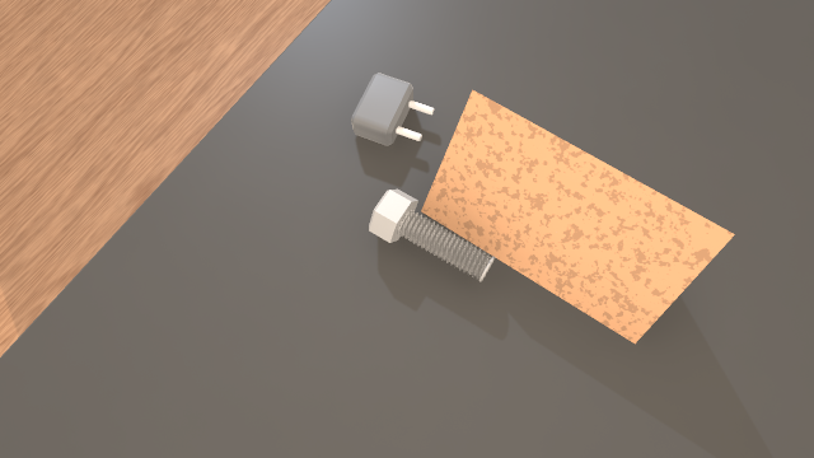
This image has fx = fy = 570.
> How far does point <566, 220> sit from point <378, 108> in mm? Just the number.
122
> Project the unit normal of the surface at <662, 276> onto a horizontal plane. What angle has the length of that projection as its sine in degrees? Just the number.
57
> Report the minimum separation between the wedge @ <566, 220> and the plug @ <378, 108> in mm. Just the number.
23
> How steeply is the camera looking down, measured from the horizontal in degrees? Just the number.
69
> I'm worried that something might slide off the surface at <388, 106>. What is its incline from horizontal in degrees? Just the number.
0
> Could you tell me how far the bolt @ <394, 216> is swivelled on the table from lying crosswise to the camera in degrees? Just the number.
32
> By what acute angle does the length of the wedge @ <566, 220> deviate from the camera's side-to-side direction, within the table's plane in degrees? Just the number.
34
